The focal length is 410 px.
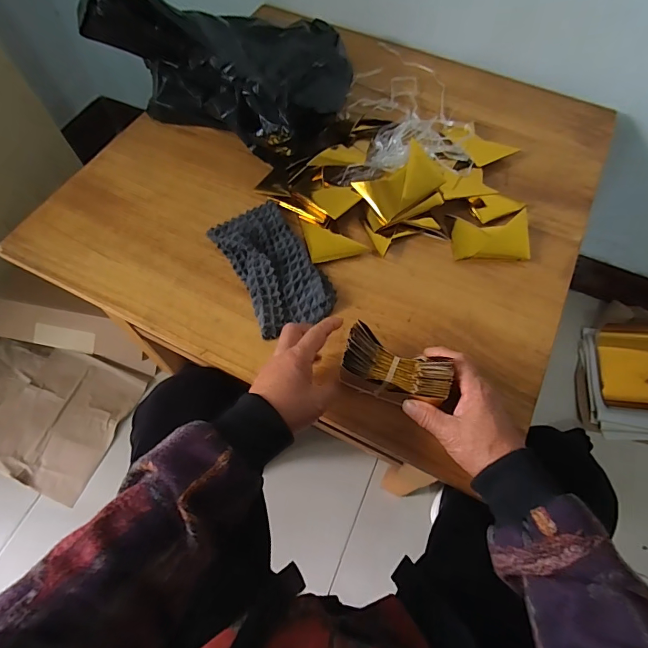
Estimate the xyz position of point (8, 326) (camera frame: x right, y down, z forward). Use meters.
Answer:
(-0.665, 0.005, 0.863)

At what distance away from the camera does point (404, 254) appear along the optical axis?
1.736 ft

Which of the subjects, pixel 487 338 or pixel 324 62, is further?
pixel 324 62

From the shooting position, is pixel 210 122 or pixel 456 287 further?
pixel 210 122

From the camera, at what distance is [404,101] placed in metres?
0.655

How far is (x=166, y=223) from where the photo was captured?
0.547 m

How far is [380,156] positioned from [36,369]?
0.869 m

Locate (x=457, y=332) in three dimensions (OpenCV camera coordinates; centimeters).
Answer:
(15.6, 0.9, 47.6)

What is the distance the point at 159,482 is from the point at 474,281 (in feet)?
1.350

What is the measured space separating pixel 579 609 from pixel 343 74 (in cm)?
68.2

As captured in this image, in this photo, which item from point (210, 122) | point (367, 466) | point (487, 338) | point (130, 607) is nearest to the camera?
point (130, 607)

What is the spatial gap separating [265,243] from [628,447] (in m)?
0.840

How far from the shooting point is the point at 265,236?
0.525 metres

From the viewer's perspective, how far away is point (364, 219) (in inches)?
21.47

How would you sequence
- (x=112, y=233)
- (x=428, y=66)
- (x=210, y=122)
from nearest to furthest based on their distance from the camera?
(x=112, y=233) < (x=210, y=122) < (x=428, y=66)

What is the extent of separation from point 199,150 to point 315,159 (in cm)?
18.2

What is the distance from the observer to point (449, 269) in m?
0.521

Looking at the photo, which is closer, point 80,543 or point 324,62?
point 80,543

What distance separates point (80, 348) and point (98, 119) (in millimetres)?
730

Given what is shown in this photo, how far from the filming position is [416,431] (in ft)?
1.364

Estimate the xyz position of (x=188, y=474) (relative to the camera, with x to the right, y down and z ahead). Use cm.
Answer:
(-9.5, 10.5, 28.5)

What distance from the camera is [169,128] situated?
2.036 ft

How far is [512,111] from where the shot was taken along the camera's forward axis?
653 millimetres
